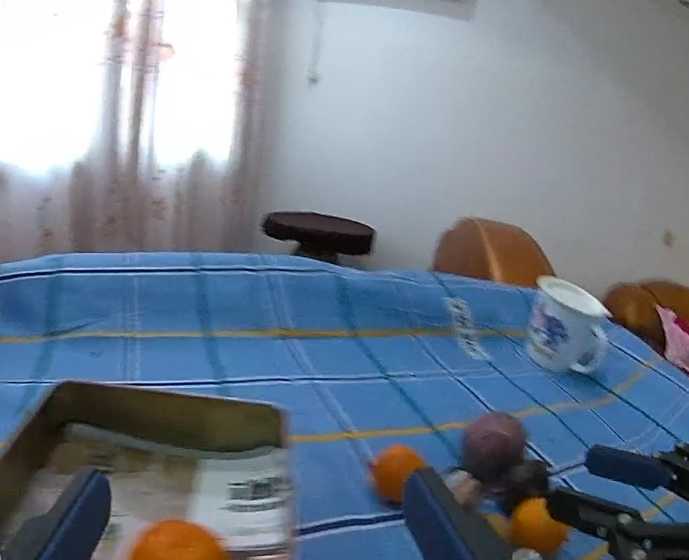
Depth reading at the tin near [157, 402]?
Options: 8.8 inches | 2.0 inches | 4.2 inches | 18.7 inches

8.8 inches

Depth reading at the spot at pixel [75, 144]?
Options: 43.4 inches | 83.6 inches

43.4 inches

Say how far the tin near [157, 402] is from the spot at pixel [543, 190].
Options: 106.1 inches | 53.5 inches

106.1 inches

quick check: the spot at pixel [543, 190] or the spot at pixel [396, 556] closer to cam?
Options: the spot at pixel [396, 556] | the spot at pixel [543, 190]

the spot at pixel [396, 556]

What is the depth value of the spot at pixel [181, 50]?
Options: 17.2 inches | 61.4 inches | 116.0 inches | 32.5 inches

61.4 inches

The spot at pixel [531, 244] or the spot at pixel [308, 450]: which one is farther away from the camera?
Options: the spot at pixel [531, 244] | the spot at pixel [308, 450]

the spot at pixel [531, 244]

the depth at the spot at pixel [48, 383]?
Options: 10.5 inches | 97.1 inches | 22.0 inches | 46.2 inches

10.5 inches

